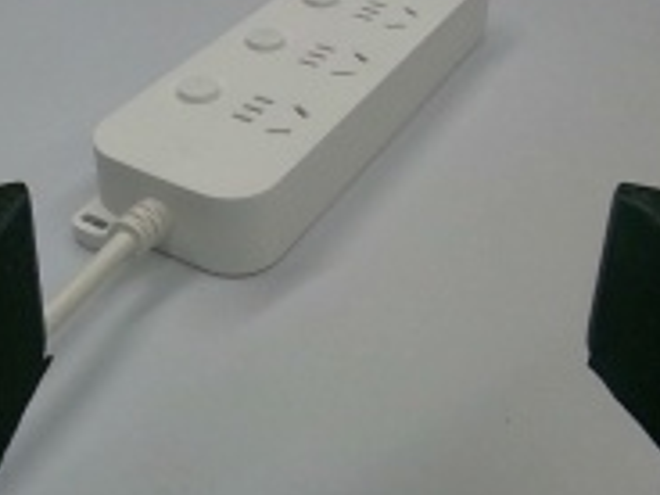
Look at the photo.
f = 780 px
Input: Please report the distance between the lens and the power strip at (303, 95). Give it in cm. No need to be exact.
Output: 27 cm
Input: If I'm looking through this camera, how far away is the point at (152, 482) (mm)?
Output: 190 mm
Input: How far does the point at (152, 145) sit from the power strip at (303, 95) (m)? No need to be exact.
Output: 0.06 m
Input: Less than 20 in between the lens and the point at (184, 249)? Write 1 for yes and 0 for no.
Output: 1
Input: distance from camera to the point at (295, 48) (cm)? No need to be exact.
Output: 30 cm
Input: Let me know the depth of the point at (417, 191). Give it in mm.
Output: 282 mm
